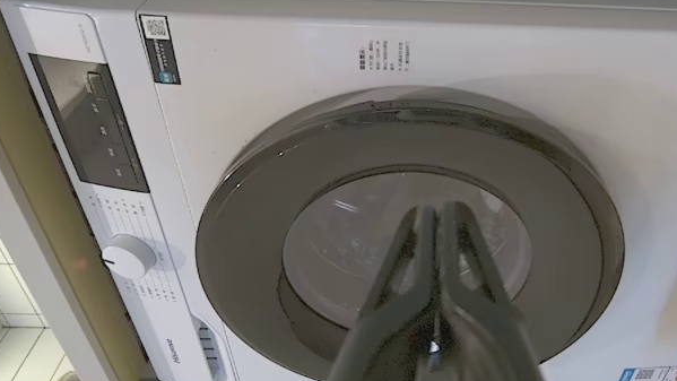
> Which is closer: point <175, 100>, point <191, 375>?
Point <175, 100>
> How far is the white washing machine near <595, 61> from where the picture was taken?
18.9 inches
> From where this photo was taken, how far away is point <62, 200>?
28.0 inches
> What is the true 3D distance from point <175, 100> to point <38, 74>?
5.6 inches
